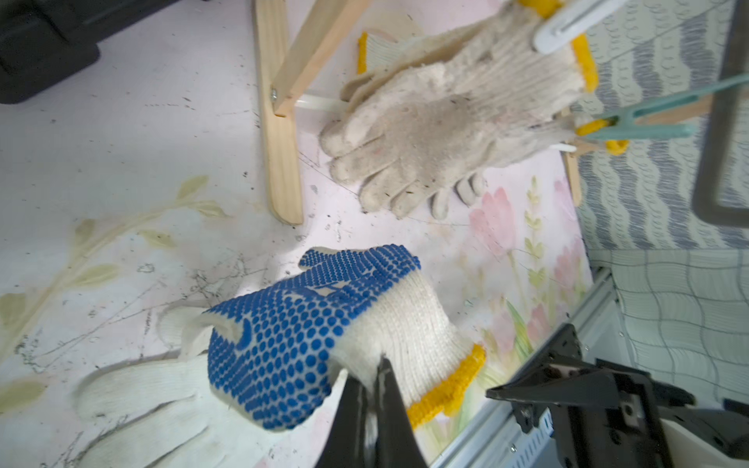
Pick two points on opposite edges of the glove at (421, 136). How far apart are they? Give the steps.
True span ≈ 21.1 cm
Edges: (337, 181), (574, 55)
Apparent span = sqrt((574 - 337)^2 + (181 - 55)^2) = 268 px
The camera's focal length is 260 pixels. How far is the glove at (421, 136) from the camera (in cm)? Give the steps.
Distance = focal length * true span / apparent span = 260 * 21.1 / 268 = 20.5 cm
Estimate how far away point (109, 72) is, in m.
0.203
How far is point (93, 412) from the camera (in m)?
0.182
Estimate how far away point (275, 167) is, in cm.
24.5
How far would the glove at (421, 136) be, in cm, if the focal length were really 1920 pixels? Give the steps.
Distance = focal length * true span / apparent span = 1920 * 21.1 / 268 = 151.2 cm
